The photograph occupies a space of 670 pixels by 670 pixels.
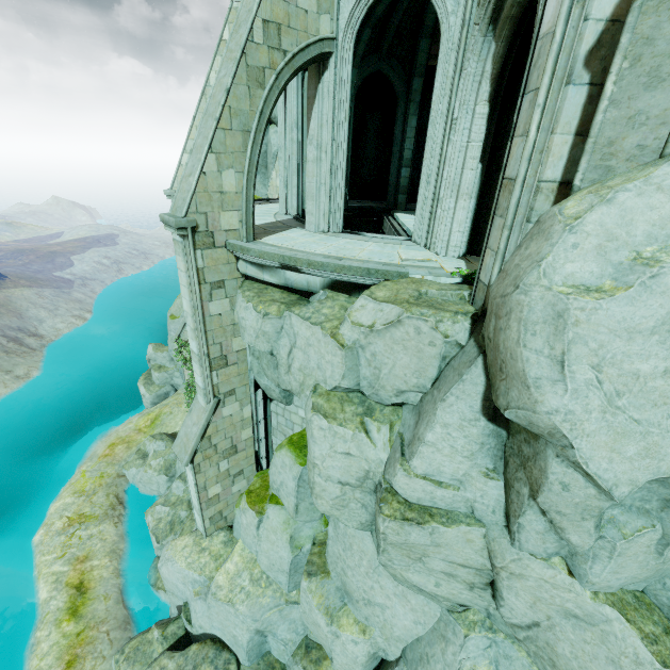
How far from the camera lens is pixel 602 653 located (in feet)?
12.6

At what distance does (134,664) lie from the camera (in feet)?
32.1

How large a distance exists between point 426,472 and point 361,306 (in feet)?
9.24

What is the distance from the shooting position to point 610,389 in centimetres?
287

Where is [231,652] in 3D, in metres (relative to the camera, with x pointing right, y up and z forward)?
(-2.86, -8.77, 9.46)

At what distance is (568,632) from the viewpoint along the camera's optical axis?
415 centimetres

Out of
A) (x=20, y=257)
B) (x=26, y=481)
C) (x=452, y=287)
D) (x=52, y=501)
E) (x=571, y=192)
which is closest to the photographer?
(x=571, y=192)

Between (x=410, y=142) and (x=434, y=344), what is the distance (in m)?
14.3

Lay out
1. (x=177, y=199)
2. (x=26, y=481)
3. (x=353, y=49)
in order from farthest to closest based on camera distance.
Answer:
(x=26, y=481), (x=353, y=49), (x=177, y=199)

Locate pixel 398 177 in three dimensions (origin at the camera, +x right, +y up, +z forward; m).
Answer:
(3.13, 7.72, 16.66)

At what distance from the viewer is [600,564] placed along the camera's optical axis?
3.62 metres

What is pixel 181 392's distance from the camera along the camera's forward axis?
80.9 ft

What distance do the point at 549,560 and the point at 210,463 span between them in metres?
9.04

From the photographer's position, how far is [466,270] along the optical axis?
678cm

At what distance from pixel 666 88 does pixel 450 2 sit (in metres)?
6.41

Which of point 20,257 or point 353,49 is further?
point 20,257

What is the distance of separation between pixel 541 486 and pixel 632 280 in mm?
2098

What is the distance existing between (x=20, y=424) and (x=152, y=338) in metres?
15.3

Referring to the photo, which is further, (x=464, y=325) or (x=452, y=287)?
(x=452, y=287)

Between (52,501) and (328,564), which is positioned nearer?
(328,564)

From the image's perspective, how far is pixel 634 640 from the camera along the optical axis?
143 inches

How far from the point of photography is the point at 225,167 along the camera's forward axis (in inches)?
297

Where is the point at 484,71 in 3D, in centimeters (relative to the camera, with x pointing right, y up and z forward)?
(285, 503, 650)
